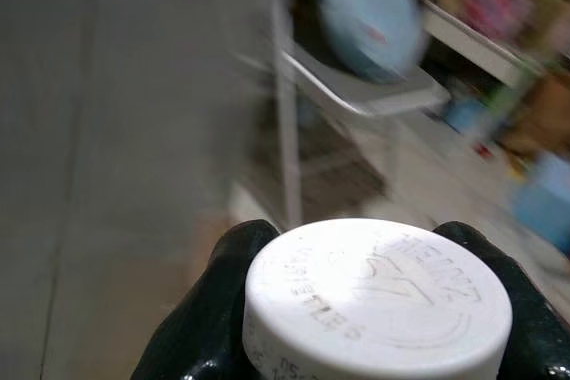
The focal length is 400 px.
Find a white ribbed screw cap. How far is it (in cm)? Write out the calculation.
Position in the image: (375, 320)
Opposite edges: (242, 339), (508, 339)
Size in the image = 508 - 242 = 266 px
Actual size ~ 3.8 cm
Distance = focal length * actual size / size in the image = 400 * 3.8 / 266 = 5.7 cm
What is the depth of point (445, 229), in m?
0.09
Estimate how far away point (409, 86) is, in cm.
97.4
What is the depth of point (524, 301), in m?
0.06
